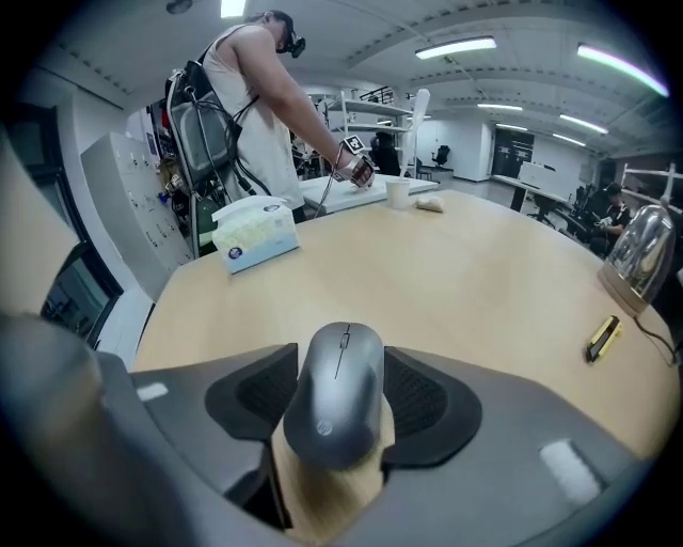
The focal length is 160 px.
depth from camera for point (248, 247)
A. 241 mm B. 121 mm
A
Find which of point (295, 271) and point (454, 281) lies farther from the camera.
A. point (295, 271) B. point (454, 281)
A
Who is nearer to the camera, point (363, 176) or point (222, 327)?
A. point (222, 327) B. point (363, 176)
A
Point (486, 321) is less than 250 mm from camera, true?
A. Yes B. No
A
